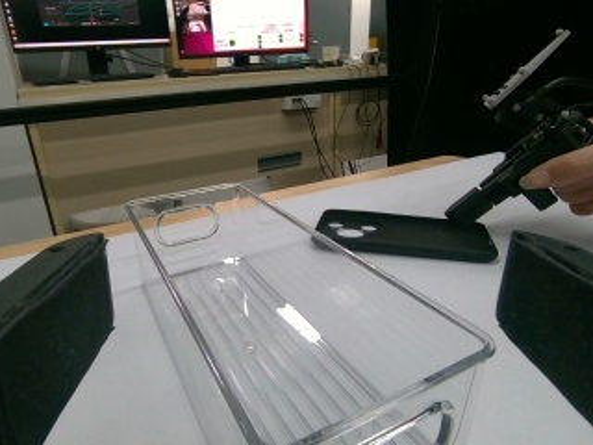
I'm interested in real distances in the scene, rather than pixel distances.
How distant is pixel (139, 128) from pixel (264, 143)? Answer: ~19.8 in
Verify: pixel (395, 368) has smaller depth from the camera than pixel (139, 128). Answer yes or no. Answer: yes
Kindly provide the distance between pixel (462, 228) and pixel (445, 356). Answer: ~10.9 in
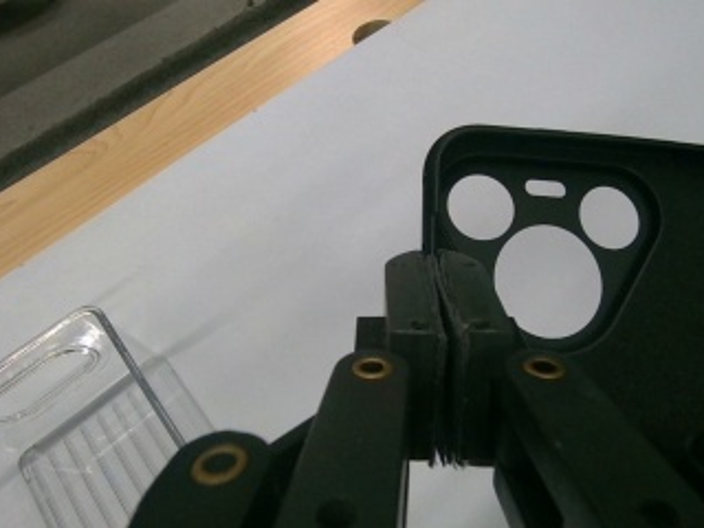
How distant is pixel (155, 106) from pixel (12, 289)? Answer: ~7.5 in
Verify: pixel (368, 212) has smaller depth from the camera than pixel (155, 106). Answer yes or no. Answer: yes
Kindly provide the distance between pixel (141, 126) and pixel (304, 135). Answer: ~6.1 in
